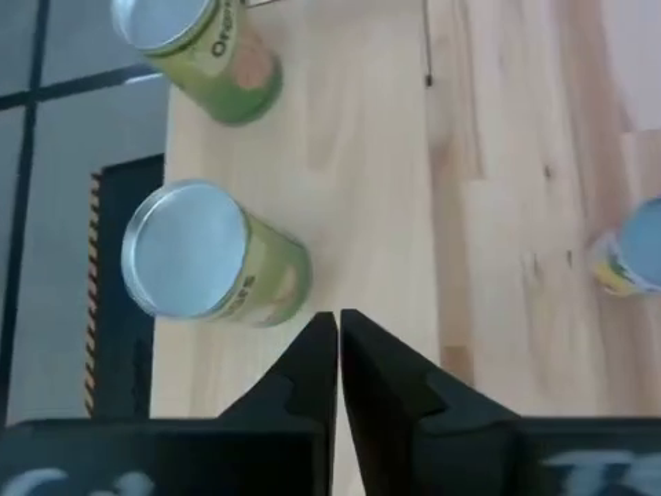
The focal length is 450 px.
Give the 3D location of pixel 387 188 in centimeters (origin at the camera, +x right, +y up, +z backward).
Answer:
(3.4, 3.7, -27.7)

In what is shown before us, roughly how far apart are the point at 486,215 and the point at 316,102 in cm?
19.3

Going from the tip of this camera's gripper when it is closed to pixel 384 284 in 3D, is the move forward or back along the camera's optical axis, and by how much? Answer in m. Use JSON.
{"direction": "forward", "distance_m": 0.157}

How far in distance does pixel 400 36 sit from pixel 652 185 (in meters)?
0.24

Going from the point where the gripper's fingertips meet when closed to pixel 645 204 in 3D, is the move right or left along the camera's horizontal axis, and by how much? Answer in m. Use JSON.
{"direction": "right", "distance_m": 0.198}

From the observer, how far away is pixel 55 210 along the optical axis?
1.57 metres

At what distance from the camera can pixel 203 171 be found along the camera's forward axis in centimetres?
31.2

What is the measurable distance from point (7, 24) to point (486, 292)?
7.860ft

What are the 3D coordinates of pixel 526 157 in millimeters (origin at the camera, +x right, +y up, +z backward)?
(170, 79, -404)

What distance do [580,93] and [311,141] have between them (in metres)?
0.26

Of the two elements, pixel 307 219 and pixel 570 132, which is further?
pixel 570 132

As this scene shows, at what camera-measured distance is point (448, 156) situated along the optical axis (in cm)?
42.2

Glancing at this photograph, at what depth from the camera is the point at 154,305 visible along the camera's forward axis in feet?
0.65

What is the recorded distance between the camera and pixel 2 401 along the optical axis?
1.48m

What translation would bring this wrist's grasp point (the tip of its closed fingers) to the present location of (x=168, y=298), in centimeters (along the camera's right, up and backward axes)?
(-7.5, -0.3, -8.9)

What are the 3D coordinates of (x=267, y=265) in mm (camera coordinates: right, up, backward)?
(-31, -9, -220)

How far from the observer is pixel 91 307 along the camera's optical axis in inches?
56.94

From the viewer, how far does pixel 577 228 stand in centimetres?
38.4

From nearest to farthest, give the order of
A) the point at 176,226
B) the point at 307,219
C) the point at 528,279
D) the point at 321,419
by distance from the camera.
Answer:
the point at 321,419, the point at 176,226, the point at 307,219, the point at 528,279

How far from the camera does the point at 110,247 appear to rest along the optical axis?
1466 mm

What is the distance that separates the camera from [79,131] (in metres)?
1.61

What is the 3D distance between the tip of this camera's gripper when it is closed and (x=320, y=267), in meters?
0.17

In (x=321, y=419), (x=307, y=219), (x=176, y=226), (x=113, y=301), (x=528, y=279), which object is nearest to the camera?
(x=321, y=419)

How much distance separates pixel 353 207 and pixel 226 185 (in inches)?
3.60

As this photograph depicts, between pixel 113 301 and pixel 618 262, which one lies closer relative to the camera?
pixel 618 262

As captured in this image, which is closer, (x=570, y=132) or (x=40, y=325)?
(x=570, y=132)

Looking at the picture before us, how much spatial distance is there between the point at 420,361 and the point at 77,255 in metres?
1.68
